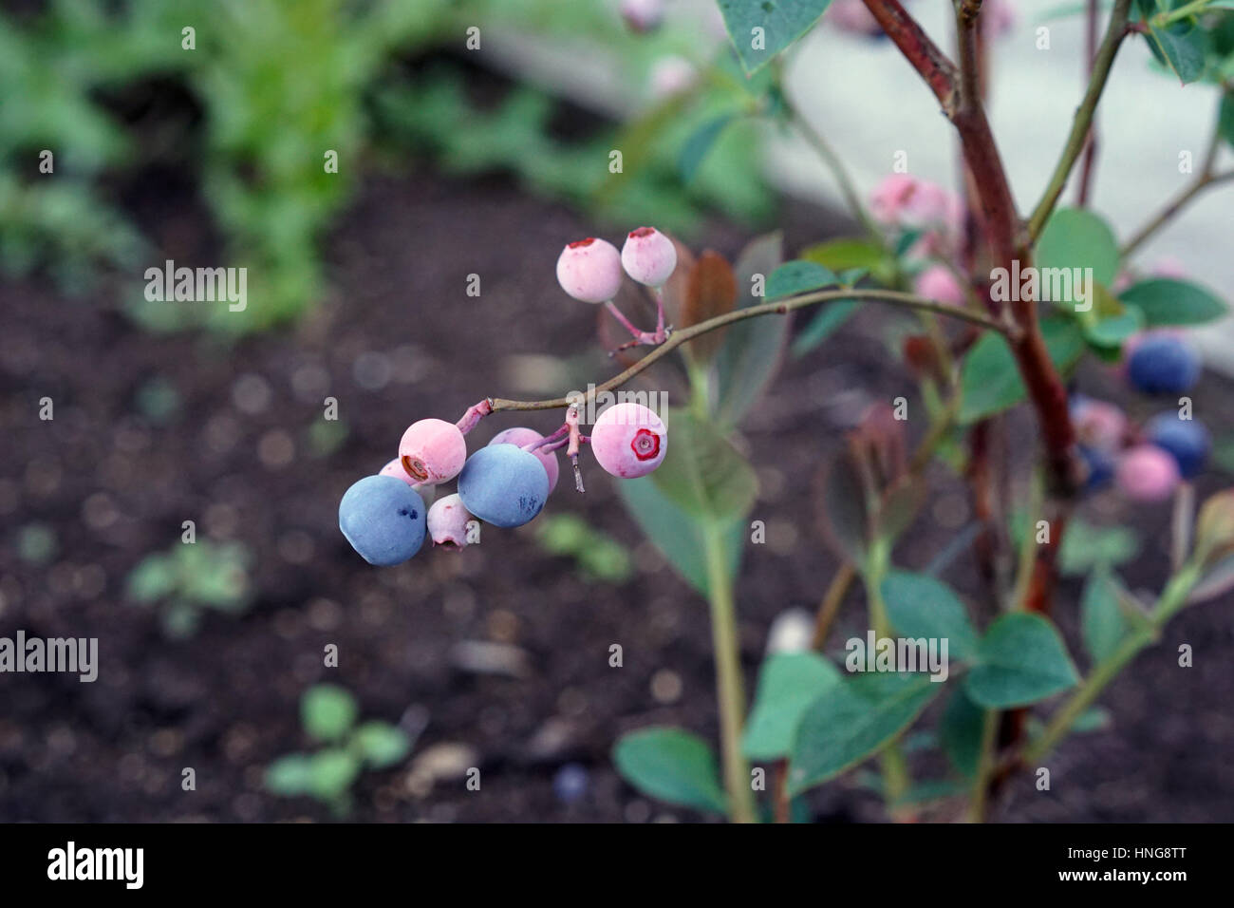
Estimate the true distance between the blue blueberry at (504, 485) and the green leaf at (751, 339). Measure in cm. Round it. Approx. 12cm.
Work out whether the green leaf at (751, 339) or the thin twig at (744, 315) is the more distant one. The green leaf.
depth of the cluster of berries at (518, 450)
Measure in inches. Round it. Approx. 10in.
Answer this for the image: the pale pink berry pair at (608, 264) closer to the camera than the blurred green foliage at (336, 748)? Yes.
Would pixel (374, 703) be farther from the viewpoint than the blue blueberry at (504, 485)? Yes.
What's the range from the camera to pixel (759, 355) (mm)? Approx. 360mm.
